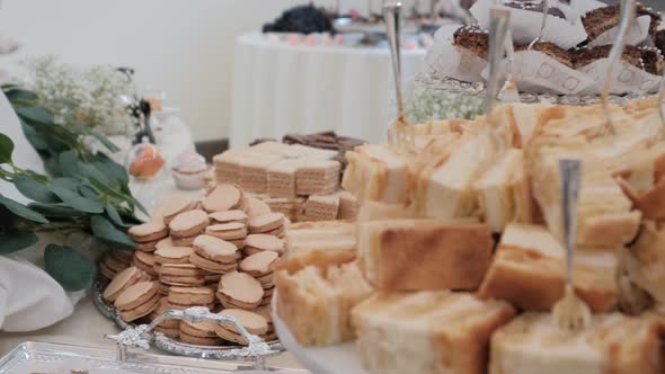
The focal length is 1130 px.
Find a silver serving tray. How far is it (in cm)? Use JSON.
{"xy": [169, 341], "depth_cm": 138.5}
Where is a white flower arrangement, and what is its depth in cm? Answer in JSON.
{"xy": [82, 94], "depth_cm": 216.1}
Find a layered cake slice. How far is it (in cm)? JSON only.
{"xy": [544, 272], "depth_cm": 97.5}
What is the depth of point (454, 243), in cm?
101.8
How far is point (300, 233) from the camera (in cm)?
115.5
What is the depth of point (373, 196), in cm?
108.7
